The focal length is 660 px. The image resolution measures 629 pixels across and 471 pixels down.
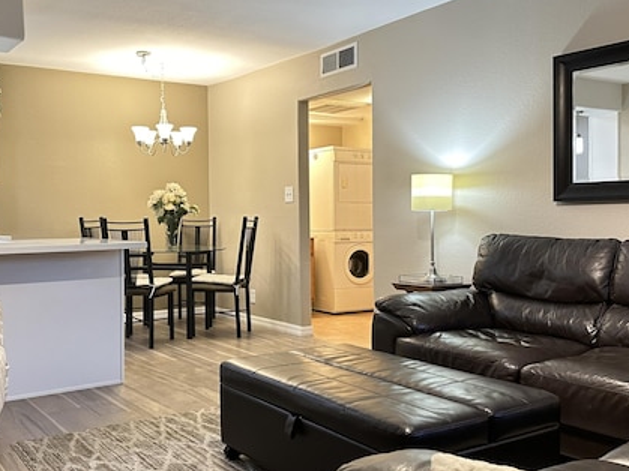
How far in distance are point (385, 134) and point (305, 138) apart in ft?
3.61

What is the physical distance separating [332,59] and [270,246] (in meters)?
1.89

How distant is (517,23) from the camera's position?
13.7ft

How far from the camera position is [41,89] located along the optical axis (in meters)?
6.14

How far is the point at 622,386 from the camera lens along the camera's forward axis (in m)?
2.61

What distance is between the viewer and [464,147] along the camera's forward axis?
4.53m

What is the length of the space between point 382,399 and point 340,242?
502cm

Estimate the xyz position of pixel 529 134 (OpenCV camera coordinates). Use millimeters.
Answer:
(1305, -621, 4145)

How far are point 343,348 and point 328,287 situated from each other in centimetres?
417

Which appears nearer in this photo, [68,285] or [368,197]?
[68,285]

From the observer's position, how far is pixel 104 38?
512cm

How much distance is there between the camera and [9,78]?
5972 millimetres

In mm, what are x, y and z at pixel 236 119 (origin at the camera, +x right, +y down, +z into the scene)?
(-822, -1221, 6823)

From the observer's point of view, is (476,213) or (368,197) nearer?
(476,213)

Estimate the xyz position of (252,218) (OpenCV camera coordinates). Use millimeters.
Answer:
(-632, -176, 6656)

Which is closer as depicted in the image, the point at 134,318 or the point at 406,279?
the point at 406,279

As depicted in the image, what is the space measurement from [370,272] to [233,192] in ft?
6.02

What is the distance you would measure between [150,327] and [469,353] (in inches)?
114

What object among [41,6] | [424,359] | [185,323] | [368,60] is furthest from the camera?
[185,323]

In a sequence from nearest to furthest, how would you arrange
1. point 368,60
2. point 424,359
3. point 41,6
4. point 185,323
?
point 424,359, point 41,6, point 368,60, point 185,323

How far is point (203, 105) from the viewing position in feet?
23.7

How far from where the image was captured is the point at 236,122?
22.4 feet

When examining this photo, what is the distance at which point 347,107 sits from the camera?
7.58m
